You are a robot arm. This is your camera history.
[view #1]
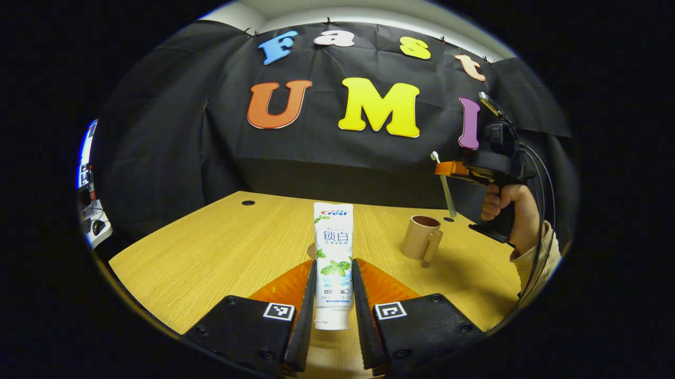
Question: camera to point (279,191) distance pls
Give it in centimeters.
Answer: 68.4

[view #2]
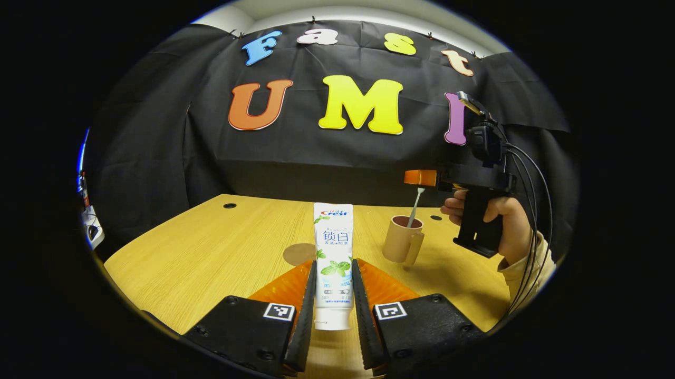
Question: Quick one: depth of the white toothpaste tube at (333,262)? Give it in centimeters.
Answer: 12.2

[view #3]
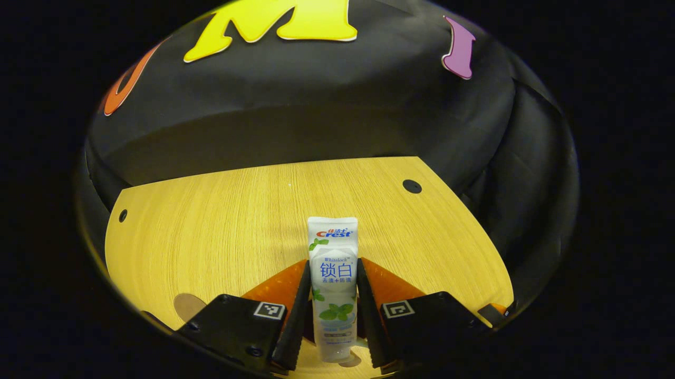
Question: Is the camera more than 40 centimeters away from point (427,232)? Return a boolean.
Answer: false

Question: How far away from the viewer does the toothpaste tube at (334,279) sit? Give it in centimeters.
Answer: 11.6

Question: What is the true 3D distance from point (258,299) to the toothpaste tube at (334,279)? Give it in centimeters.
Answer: 6.2

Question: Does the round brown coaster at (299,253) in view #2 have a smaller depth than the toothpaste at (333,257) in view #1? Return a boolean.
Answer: false

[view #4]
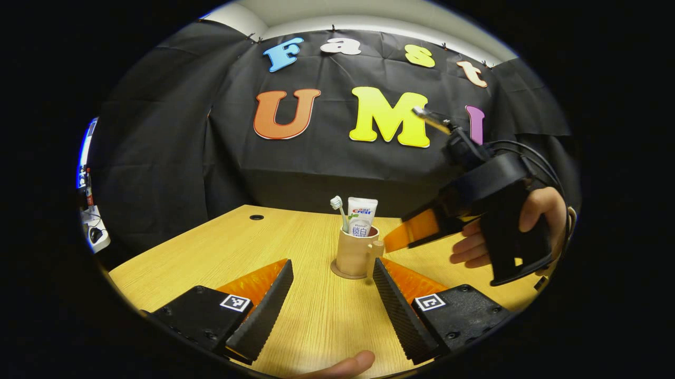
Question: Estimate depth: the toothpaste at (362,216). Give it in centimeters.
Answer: 27.0

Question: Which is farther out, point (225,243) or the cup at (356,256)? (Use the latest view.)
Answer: point (225,243)

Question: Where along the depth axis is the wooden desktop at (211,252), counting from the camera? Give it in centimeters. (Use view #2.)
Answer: 26.2

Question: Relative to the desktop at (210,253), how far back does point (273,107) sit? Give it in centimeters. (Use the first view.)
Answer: 33.2

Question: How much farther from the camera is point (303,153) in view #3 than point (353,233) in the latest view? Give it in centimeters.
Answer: 10.7

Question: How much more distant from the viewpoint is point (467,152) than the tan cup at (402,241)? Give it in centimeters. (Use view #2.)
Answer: 30.2

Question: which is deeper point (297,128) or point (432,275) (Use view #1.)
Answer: point (297,128)

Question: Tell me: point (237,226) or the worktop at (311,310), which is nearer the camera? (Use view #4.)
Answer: worktop at (311,310)

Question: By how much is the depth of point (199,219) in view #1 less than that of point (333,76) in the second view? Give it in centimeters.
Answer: 17.3

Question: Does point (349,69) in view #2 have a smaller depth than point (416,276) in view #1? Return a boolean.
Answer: false

